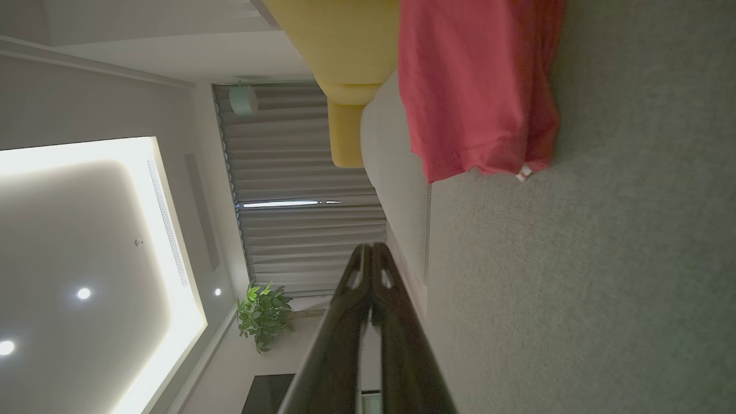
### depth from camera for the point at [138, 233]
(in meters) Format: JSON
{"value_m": 2.6}

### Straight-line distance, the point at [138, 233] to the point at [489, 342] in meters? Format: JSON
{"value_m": 3.3}

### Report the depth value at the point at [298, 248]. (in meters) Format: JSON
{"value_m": 4.0}

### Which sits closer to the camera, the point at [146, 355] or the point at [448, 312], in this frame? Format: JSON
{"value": "point at [448, 312]"}

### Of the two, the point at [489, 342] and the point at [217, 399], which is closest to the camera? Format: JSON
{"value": "point at [489, 342]"}

